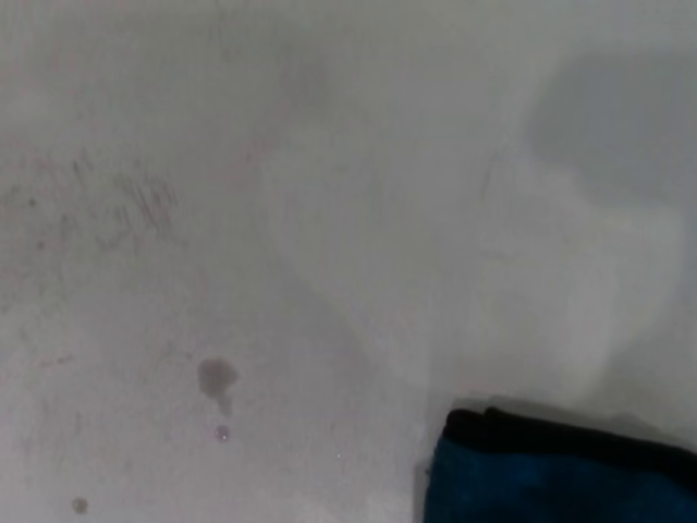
The z-distance from the camera to the surface at 322,155 is 0.257 metres.
Looking through the camera, the surface at 480,218 is about 0.254 metres away.
A straight line from the surface at 4,453 to the surface at 480,218 would be 0.207 metres long.
The camera is separated from the surface at 4,453 by 0.260 metres.
